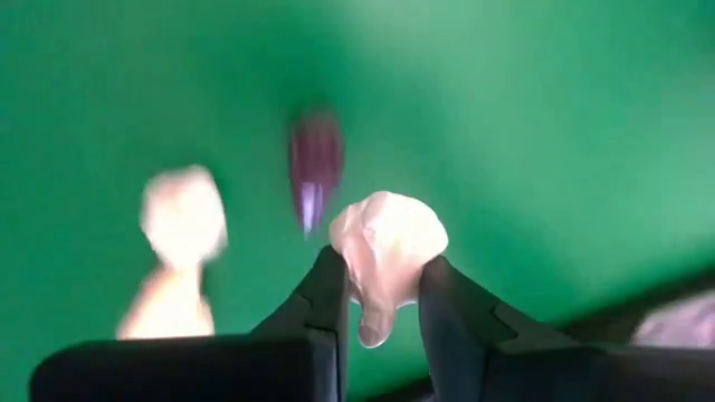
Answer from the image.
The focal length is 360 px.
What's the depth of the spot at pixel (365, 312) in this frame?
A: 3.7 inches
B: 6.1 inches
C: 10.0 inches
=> A
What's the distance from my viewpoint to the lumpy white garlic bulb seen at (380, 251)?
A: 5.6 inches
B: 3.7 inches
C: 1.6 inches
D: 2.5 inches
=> B
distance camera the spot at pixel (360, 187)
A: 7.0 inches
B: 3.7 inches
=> A
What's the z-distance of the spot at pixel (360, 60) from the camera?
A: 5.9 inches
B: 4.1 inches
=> A
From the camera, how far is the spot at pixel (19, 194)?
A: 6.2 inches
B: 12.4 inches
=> A
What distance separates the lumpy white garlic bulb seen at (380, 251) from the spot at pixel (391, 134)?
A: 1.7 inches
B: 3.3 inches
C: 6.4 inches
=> B
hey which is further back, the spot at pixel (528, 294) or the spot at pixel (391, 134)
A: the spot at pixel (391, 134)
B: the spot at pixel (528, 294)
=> B
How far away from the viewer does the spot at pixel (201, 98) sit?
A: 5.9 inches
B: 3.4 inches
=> A
